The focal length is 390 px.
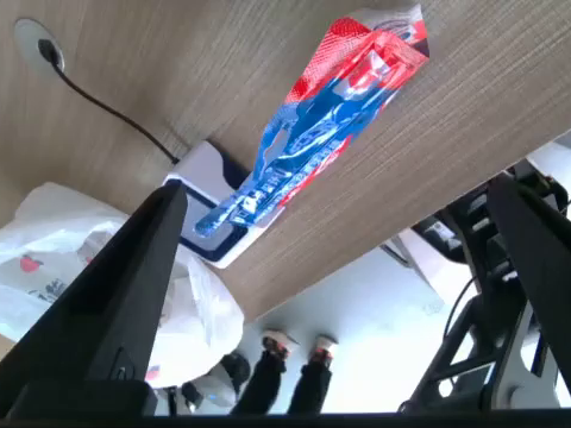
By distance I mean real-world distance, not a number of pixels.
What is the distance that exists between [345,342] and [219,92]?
1.58 m

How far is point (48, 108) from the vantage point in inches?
18.87

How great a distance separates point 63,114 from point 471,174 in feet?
1.50

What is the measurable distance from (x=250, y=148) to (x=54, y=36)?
9.20 inches

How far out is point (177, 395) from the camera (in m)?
2.10

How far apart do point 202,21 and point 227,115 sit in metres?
0.09

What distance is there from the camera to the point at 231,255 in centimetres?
41.8

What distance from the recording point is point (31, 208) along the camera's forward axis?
1.761 feet

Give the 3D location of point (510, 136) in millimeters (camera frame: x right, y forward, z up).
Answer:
(174, 290, 60)

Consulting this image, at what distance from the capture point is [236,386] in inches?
82.43

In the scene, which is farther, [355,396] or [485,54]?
[355,396]

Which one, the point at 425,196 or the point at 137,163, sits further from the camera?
the point at 137,163

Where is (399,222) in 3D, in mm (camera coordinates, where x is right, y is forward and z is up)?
(112, 376, -9)

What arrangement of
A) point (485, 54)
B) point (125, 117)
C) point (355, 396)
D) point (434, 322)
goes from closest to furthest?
point (485, 54) < point (125, 117) < point (434, 322) < point (355, 396)

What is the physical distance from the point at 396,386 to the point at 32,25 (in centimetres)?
187.5

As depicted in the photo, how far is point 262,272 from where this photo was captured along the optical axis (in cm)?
49.9

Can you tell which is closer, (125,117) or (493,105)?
(493,105)

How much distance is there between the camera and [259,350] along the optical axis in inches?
80.99

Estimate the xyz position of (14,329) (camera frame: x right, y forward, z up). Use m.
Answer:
(-0.337, 0.500, -0.145)

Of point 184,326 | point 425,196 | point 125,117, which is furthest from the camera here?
point 184,326

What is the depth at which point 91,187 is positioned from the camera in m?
0.54

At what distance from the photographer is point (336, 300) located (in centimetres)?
160.0

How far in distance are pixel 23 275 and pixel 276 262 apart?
0.34 metres
